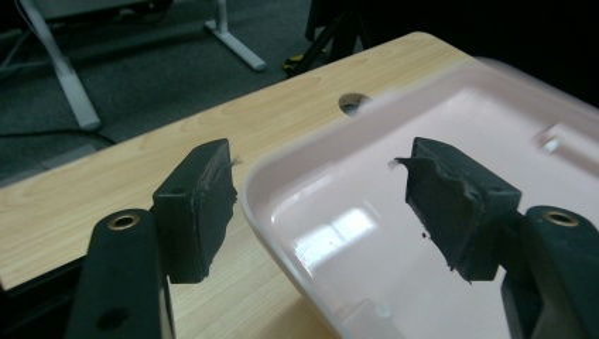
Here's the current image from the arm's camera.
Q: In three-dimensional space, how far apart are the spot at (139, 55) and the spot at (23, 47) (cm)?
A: My estimate is 48.9 cm.
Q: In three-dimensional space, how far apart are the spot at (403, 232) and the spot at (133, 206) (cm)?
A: My estimate is 22.4 cm.
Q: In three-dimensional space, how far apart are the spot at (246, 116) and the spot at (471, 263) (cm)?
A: My estimate is 28.6 cm.
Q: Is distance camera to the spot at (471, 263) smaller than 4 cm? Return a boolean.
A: False
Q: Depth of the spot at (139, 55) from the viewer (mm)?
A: Around 1527 mm.
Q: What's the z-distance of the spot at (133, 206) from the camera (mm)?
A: I'd say 254 mm.
